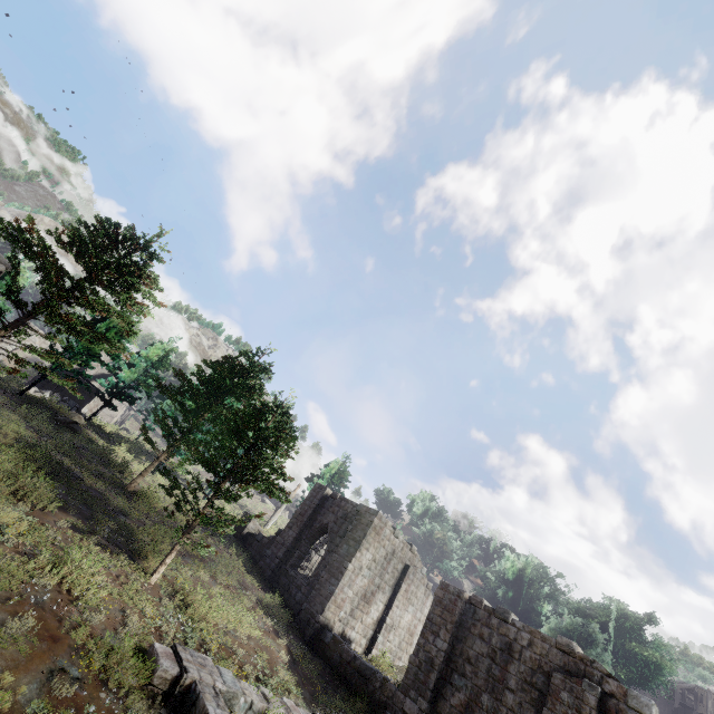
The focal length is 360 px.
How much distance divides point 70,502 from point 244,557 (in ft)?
32.2

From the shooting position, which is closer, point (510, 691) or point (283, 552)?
point (510, 691)

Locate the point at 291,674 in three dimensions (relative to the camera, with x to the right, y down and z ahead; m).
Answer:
(-2.36, 11.49, 12.92)

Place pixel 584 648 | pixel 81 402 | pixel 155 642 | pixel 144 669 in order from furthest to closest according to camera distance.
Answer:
pixel 81 402
pixel 584 648
pixel 155 642
pixel 144 669

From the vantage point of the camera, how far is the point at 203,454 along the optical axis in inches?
527

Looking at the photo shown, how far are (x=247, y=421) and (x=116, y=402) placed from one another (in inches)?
2039

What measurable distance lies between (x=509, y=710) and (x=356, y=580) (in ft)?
28.5

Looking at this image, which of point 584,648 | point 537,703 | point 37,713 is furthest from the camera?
point 584,648

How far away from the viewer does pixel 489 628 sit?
46.5 ft

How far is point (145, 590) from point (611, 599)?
55.7 metres

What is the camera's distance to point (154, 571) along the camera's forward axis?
476 inches

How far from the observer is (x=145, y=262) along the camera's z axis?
58.7ft

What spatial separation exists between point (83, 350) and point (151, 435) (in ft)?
200

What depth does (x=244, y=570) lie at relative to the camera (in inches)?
766

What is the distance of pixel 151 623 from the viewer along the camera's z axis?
32.6 feet

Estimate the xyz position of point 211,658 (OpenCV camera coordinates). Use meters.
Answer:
(-4.21, 8.73, 10.33)

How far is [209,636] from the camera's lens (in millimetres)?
11273

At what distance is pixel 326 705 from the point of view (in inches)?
502

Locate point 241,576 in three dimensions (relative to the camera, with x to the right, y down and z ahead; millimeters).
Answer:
(-5726, 10871, 17703)

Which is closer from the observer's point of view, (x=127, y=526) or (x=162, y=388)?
(x=127, y=526)

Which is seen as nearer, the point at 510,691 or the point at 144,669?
the point at 144,669

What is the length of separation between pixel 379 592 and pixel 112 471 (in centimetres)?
1732

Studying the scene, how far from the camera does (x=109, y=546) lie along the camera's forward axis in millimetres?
12547
